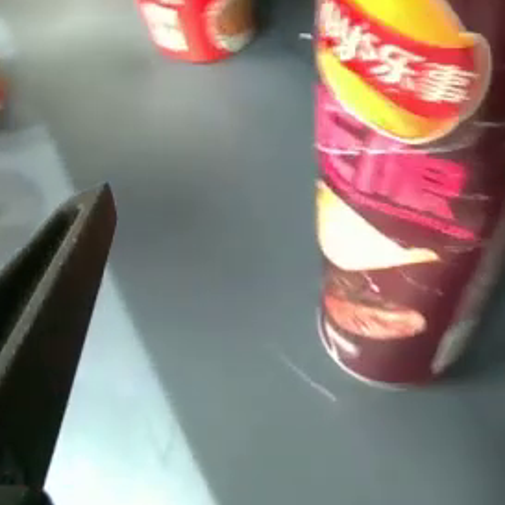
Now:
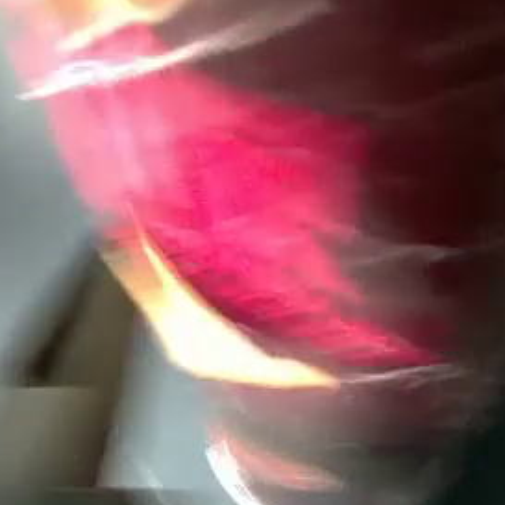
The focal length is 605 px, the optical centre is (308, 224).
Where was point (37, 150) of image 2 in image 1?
[156, 178]
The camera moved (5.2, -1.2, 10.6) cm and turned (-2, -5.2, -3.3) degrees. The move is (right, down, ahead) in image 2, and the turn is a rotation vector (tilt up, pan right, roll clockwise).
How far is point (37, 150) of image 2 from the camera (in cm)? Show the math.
Match in image 1: (156, 178)
Lens distortion: small
Corrected for the turn = (156, 178) rotated by (2, 5.2, 3.3) degrees = (216, 151)
Shift in x = 216 - 37 = 179 px
Pixels from centre = 216 - 308 = -92 px
Depth = (focal length × move right - pixels from centre × move ahead) / shift = (605 × 5.2 - (-92) × 10.6) / 179 = (3146 - (-975.2)) / 179 = 4121.2 / 179 = 23.0 cm
